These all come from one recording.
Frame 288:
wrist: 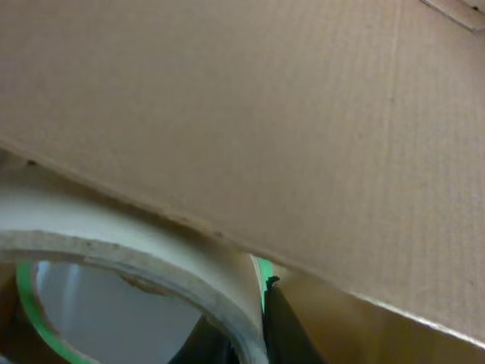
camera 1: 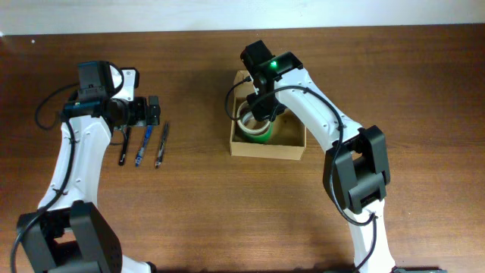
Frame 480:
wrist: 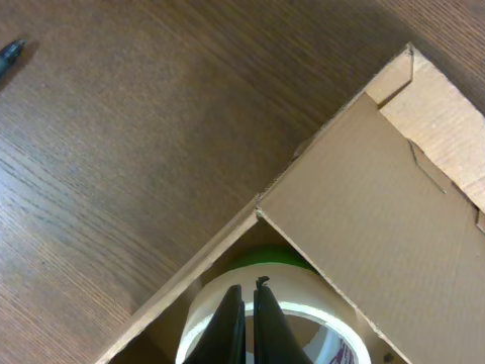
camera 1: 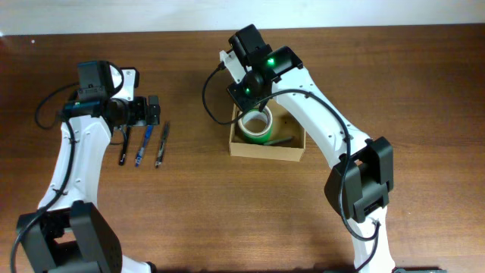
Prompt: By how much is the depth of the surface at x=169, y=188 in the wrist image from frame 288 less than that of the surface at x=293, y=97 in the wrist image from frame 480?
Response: 6.6 inches

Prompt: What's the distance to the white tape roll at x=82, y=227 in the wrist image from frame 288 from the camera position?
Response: ~2.5 inches

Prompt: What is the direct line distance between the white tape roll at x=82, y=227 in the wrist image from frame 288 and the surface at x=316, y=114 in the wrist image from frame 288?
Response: ~2.4 inches

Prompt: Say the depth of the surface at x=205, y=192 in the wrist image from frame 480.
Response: ~9.3 inches

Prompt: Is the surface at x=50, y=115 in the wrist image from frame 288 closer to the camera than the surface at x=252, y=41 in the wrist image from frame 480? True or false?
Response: true

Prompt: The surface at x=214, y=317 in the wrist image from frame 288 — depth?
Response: ~2.8 inches

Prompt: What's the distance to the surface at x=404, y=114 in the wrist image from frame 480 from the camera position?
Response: ~8.1 inches

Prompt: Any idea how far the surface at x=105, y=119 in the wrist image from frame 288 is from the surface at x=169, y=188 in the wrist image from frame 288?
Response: ~0.8 inches

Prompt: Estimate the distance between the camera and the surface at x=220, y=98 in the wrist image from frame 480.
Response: ~9.3 inches

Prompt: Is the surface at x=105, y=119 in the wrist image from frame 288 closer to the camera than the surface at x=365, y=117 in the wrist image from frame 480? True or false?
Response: true

